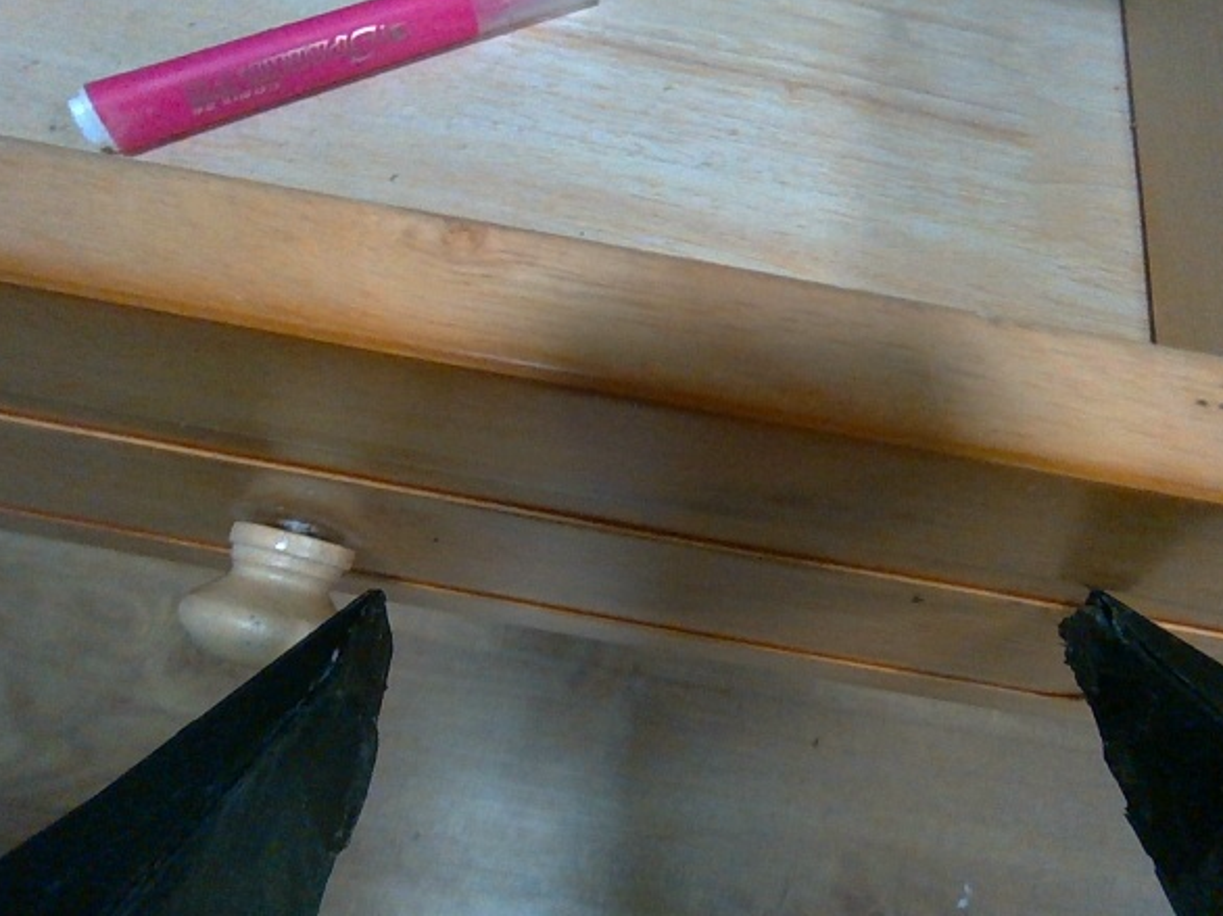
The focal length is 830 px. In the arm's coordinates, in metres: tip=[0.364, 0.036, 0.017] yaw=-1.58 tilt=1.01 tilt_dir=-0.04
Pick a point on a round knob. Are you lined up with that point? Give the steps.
Round knob: pixel (272, 597)
Spot straight below the gripper: (718, 611)
Error right in the picture ≈ -0.058 m
Error up in the picture ≈ 0.003 m
Picture right, in the arm's axes = (cos(yaw), sin(yaw)) = (cos(-1.58), sin(-1.58)) = (-0.009, -1.000)
Picture up, in the arm's axes = (-sin(yaw), cos(yaw)) = (1.000, -0.009)
Move = error right × picture right + error up × picture up = -0.058 × (-0.009, -1.000) + 0.003 × (1.000, -0.009) = (0.004, 0.058) m
Target = tip + move = (0.364, 0.036) + (0.004, 0.058) = (0.368, 0.094) m
Length of the move = √(0.004² + 0.058²) = 0.058 m
Lined up (within 0.02 m)? 0.058 ≥ 0.02, so no
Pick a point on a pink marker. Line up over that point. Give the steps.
Pink marker: pixel (147, 107)
Spot straight below the gripper: (718, 611)
Error right in the picture ≈ -0.113 m
Error up in the picture ≈ 0.111 m
Picture right, in the arm's axes = (cos(yaw), sin(yaw)) = (cos(-1.58), sin(-1.58)) = (-0.009, -1.000)
Picture up, in the arm's axes = (-sin(yaw), cos(yaw)) = (1.000, -0.009)
Move = error right × picture right + error up × picture up = -0.113 × (-0.009, -1.000) + 0.111 × (1.000, -0.009) = (0.112, 0.112) m
Target = tip + move = (0.364, 0.036) + (0.112, 0.112) = (0.476, 0.148) m
Length of the move = √(0.112² + 0.112²) = 0.158 m
Lined up to begin with (within 0.02 m)? 0.158 ≥ 0.02, so no
